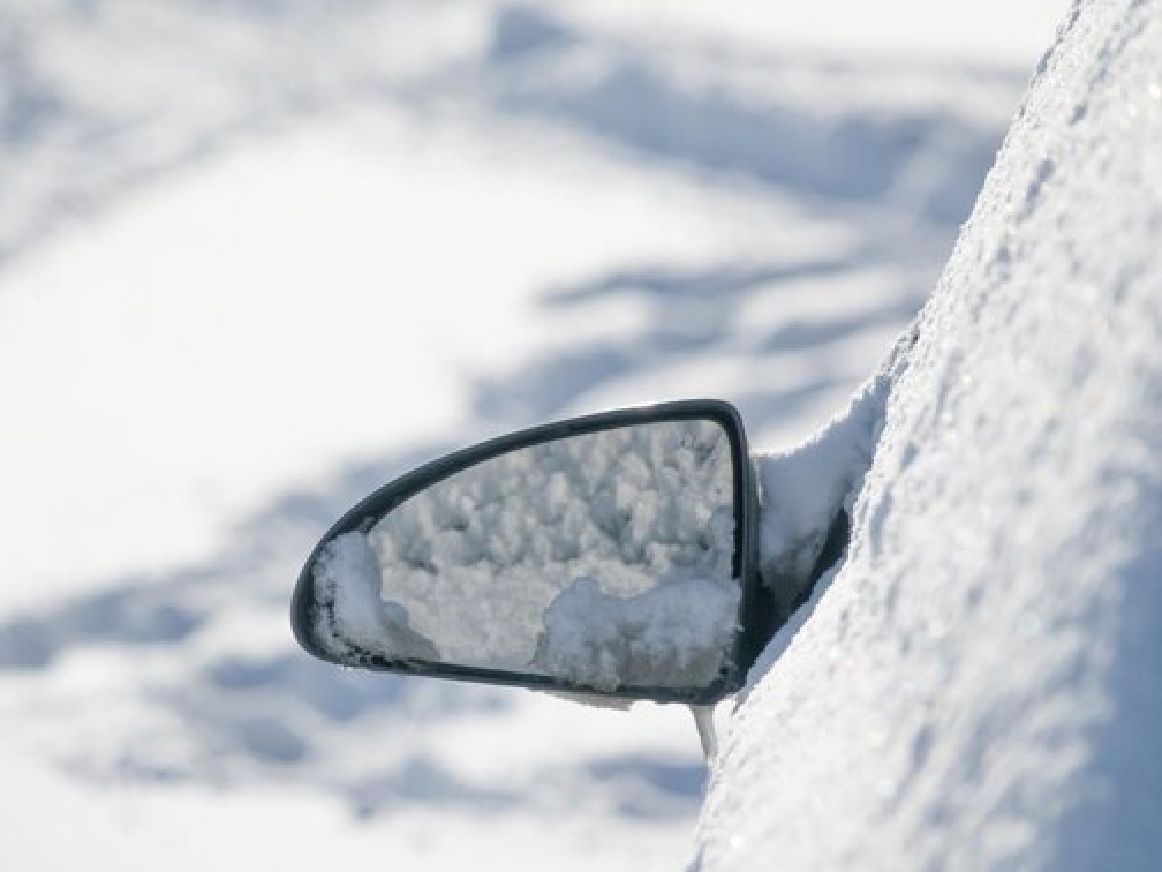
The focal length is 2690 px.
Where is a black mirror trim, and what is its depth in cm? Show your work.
Position in the image: (531, 437)
Opposite edges: (300, 575), (752, 543)
Apparent span = sqrt((752 - 300)^2 + (575 - 543)^2) = 453 px
Real span ≈ 20.5 cm
Distance from the camera = focal length * real span / apparent span = 2690 * 20.5 / 453 = 121.7 cm
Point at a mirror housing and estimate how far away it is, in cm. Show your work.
Position in the image: (572, 596)
Opposite edges: (296, 591), (752, 540)
Apparent span = sqrt((752 - 296)^2 + (591 - 540)^2) = 459 px
Real span ≈ 21.0 cm
Distance from the camera = focal length * real span / apparent span = 2690 * 21.0 / 459 = 123.1 cm
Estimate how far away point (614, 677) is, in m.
1.21
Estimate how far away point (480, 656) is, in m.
1.26
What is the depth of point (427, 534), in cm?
124.8
